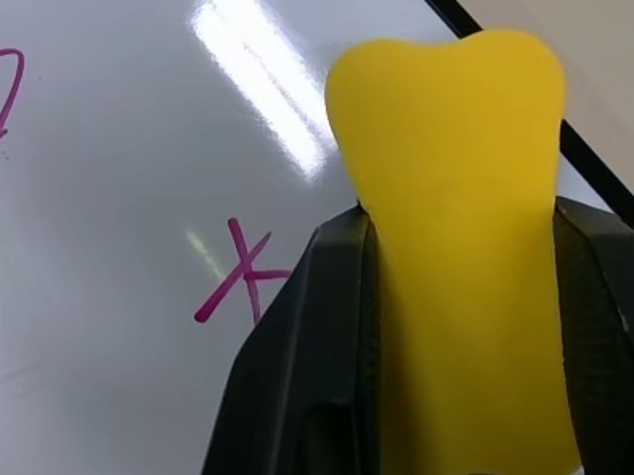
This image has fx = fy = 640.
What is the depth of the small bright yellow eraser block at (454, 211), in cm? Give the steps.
Actual size ≈ 6.3 cm
Edge pixels: (441, 46), (475, 473)
Size in pixels = √((475 − 441)² + (473 − 46)²) = 428 px
Depth = focal length × actual size / size in pixels = 640 × 6.3 / 428 = 9.4 cm
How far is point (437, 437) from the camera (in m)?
0.090
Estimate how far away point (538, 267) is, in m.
0.093
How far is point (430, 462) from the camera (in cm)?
9.0
